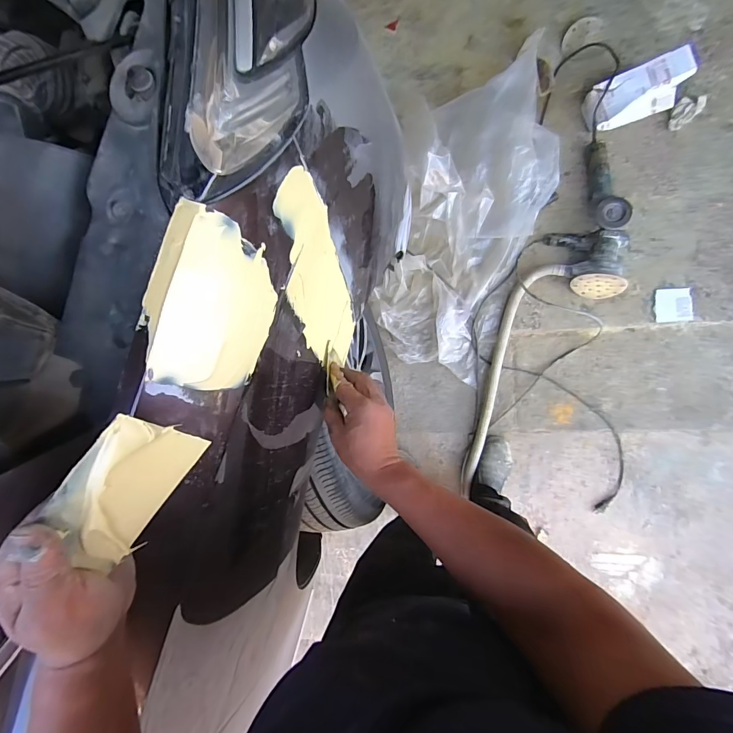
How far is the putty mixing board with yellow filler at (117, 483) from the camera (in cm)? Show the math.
Edge pixels: (190, 434), (74, 566)
True size ≈ 12.6 cm
Size in the image = √((190 - 74)² + (566 - 434)²) = 176 px
Focal length ≈ 390 px
Distance from the camera = focal length · true size / size in the image = 390 · 12.6 / 176 = 27.9 cm
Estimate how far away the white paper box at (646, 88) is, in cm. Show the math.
Edge pixels: (583, 118), (697, 67)
True size ≈ 37.7 cm
Size in the image = √((697 - 583)² + (118 - 67)²) = 125 px
Distance from the camera = focal length · true size / size in the image = 390 · 37.7 / 125 = 117.6 cm
